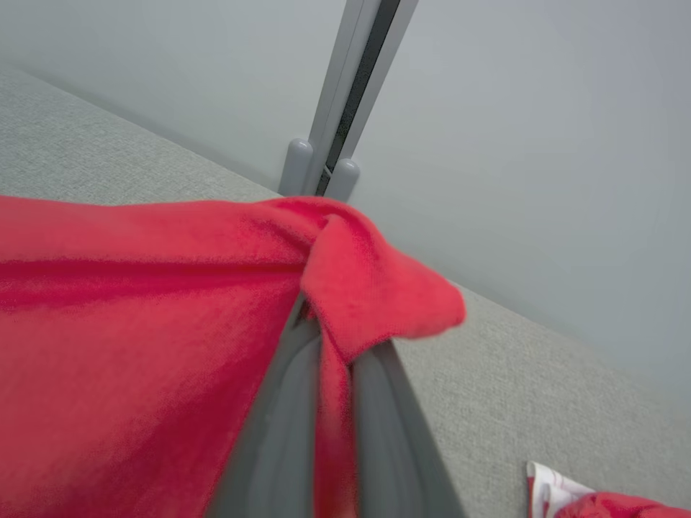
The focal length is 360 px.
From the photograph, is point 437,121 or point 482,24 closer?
point 482,24

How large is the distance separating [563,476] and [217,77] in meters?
0.574

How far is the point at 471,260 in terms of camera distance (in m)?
0.581

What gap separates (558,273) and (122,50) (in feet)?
2.442

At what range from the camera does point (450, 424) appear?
0.195 meters

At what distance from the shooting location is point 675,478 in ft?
0.761

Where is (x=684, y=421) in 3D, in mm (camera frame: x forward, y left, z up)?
(276, -272, -131)

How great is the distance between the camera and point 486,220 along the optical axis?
52.4 cm

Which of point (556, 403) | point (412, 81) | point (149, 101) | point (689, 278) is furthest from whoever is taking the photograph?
point (149, 101)

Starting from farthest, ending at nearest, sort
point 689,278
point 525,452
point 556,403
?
point 689,278, point 556,403, point 525,452

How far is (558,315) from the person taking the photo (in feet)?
1.958

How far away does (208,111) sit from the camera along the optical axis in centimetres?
53.6

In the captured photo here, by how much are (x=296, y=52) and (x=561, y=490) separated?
19.40 inches

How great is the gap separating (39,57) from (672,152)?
93.2 centimetres

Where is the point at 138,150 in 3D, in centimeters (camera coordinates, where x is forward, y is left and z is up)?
(25.9, 15.6, 8.2)

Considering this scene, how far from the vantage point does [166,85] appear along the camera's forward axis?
526 millimetres

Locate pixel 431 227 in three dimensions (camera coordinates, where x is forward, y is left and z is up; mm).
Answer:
(566, -137, 51)

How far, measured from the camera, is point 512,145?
44.1 centimetres

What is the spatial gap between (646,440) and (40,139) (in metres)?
0.470

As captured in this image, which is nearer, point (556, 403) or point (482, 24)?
point (556, 403)

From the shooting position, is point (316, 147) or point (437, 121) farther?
point (316, 147)

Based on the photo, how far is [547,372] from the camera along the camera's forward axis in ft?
0.833

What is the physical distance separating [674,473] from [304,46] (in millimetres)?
535
